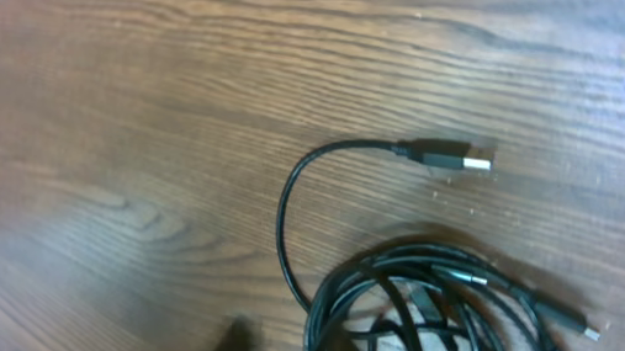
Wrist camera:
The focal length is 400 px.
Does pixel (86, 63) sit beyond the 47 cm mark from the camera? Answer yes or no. no
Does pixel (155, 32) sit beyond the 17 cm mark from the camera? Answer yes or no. yes
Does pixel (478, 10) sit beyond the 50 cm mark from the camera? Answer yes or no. no
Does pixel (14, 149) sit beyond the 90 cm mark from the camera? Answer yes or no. no
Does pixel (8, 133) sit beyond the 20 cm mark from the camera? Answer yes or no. yes
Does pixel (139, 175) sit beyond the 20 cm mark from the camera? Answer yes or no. yes
